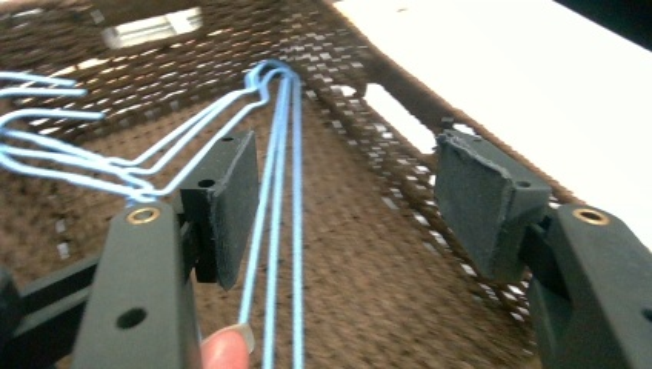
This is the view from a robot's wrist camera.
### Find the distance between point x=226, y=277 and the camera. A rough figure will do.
3 inches.

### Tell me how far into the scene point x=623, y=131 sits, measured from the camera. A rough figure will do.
16 inches.

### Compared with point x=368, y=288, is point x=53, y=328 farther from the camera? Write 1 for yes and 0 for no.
0

